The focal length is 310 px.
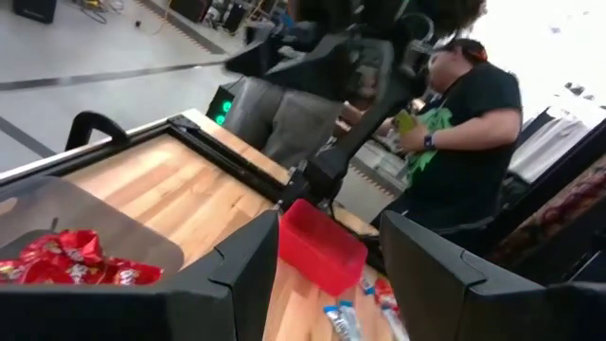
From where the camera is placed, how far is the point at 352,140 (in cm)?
65.7

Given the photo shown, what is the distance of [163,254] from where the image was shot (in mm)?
376

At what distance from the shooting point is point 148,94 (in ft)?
8.438

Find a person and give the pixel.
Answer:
[454,114]

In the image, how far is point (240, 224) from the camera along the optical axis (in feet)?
1.992

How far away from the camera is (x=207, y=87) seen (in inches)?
132.84

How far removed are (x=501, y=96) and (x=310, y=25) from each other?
2.617 ft

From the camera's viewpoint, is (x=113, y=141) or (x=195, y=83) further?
(x=195, y=83)

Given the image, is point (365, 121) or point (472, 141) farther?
point (472, 141)

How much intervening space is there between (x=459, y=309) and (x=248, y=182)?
0.681 m

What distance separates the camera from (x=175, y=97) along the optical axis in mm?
2801

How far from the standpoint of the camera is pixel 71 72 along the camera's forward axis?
221.8 centimetres

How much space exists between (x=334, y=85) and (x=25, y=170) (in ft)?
1.459

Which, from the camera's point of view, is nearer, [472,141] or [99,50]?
[472,141]

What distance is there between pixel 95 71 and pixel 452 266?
9.835 feet

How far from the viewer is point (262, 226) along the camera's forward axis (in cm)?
8.9

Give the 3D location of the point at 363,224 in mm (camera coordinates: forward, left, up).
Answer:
(866, -164, -143)

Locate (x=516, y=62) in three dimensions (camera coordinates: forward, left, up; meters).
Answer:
(3.816, -2.659, 1.396)
